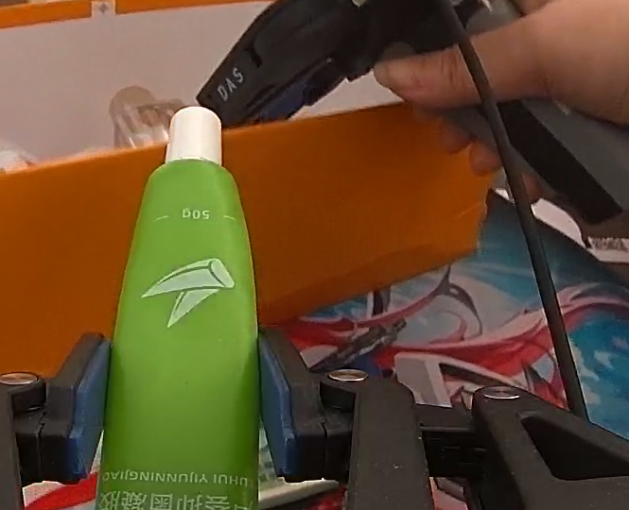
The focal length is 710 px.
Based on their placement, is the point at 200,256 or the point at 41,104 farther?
the point at 41,104

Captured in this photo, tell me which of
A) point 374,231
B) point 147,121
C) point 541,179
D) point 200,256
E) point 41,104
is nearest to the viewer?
point 200,256

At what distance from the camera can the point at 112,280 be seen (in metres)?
0.248

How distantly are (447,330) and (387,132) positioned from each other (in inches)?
4.05

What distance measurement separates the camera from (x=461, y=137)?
0.884 feet

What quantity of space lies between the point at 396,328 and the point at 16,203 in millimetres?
188

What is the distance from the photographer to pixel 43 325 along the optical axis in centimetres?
24.1

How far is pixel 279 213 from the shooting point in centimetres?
27.9

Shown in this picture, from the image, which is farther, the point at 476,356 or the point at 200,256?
the point at 476,356

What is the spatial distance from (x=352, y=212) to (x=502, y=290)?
0.369ft

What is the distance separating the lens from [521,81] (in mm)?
228

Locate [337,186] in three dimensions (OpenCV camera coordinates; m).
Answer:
(0.010, -0.028, 0.291)

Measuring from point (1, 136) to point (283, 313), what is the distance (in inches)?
8.10

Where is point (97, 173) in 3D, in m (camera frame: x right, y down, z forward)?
(-0.071, -0.026, 0.222)

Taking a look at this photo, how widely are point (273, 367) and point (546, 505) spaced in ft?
0.187

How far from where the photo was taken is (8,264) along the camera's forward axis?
221mm

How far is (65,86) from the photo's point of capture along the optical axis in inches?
15.43

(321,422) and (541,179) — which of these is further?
(541,179)

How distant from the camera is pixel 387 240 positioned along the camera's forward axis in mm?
332

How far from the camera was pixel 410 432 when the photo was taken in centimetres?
8.8

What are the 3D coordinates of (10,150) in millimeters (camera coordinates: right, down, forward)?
(-181, -61, 392)

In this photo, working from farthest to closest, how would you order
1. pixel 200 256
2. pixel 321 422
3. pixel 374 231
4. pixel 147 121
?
pixel 147 121 → pixel 374 231 → pixel 200 256 → pixel 321 422

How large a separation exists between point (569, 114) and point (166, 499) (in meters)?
0.188
